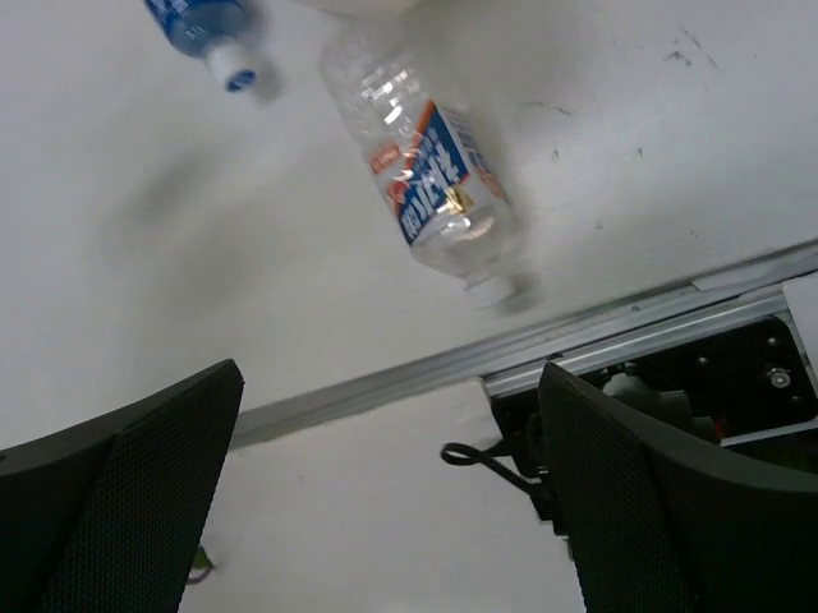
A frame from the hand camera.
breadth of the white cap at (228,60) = 1.3 inches
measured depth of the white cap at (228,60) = 14.4 inches
